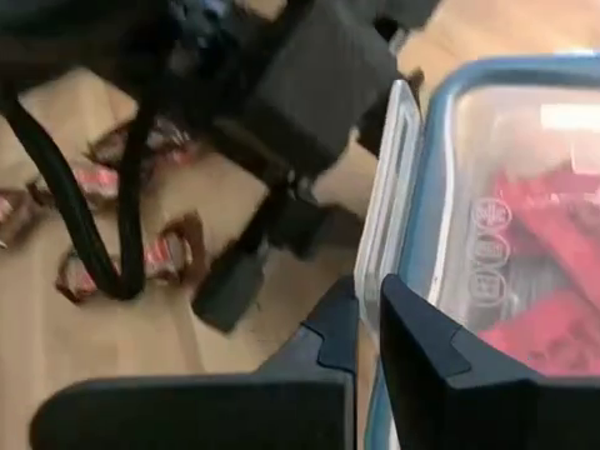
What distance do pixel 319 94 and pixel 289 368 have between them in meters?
0.088

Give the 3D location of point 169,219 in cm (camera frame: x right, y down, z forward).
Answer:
(-8.4, -0.4, 27.2)

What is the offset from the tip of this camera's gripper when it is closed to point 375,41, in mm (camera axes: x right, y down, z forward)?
(4, -77, 19)

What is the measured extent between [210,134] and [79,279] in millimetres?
134

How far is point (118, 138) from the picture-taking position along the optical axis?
0.982ft

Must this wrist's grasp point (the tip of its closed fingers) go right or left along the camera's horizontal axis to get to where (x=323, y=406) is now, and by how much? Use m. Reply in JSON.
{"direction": "left", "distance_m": 0.019}

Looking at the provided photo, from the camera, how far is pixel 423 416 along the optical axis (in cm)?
6.2

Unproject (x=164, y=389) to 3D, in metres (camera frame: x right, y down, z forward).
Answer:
(-0.012, 0.014, 0.036)

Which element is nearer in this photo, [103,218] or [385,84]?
[385,84]

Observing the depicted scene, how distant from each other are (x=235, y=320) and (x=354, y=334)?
11.2 centimetres

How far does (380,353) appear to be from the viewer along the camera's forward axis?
0.288 ft

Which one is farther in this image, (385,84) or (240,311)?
(240,311)

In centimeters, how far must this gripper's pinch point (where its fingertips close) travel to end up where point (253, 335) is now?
12.1

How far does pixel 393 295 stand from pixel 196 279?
16.9 centimetres

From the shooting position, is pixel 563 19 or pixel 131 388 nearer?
pixel 131 388

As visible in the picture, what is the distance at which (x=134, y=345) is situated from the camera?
229 mm

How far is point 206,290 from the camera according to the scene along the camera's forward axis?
17.5 centimetres

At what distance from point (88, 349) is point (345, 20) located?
218 mm

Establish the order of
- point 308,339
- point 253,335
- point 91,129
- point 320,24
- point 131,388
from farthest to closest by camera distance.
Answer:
point 91,129
point 253,335
point 320,24
point 308,339
point 131,388

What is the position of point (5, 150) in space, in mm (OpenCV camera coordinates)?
(-246, -63, 361)

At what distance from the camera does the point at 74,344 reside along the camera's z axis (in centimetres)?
24.0

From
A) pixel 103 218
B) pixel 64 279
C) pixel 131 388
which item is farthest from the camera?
pixel 103 218

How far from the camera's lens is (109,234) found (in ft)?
0.911

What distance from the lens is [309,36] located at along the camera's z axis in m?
0.118

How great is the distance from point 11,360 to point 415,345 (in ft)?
0.861

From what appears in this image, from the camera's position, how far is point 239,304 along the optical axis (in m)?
0.174

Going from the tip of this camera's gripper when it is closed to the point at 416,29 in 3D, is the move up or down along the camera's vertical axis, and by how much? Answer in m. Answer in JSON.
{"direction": "up", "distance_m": 0.107}
